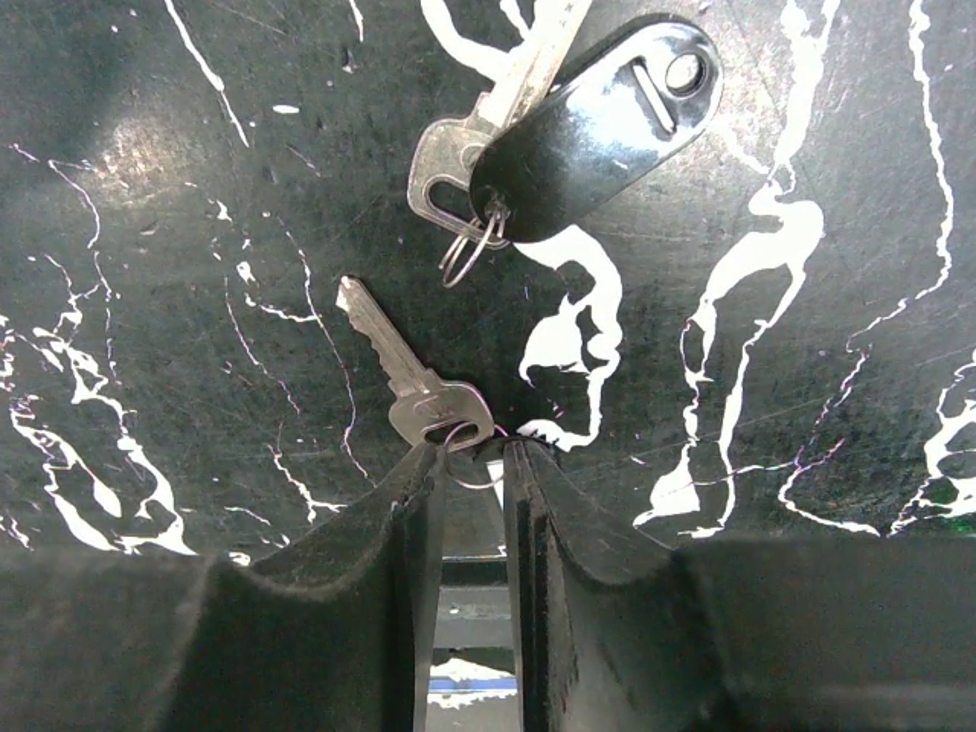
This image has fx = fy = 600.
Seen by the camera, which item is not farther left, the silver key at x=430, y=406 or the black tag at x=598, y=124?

The black tag

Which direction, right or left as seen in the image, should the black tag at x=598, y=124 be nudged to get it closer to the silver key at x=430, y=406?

Left

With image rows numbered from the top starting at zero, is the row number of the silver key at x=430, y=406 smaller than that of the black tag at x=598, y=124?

No

